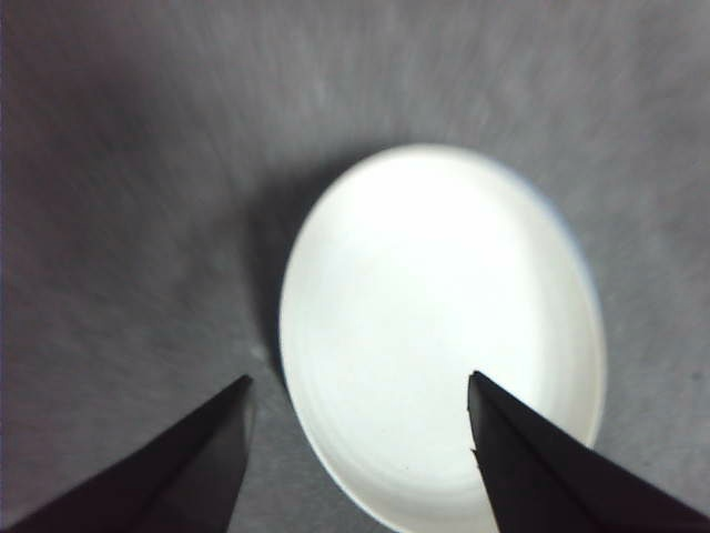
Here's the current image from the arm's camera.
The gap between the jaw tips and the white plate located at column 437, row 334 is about 0.18 m.
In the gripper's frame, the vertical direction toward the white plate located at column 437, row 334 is down.
